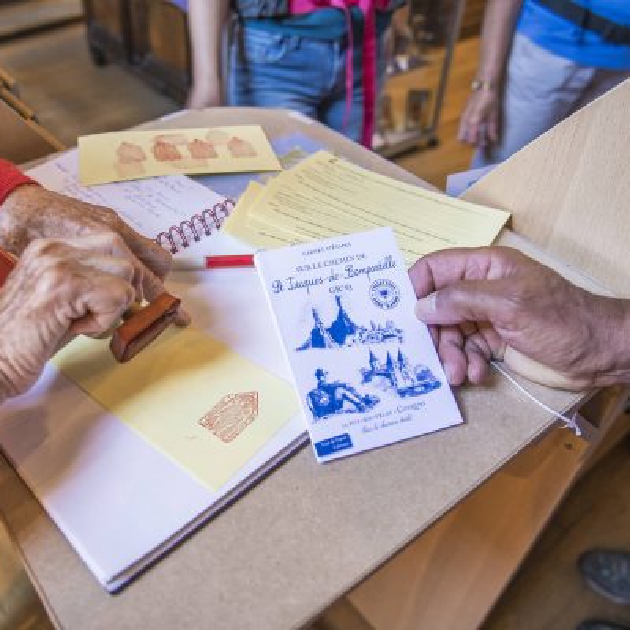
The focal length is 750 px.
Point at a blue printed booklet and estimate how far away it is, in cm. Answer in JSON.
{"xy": [356, 344], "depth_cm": 46.5}
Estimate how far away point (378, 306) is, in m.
0.48
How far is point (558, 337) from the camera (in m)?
0.46
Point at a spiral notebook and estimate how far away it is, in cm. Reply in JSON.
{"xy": [153, 207], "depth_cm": 59.1}
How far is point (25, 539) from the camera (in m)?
0.40
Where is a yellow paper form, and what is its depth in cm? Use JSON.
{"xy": [359, 208], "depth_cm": 58.7}
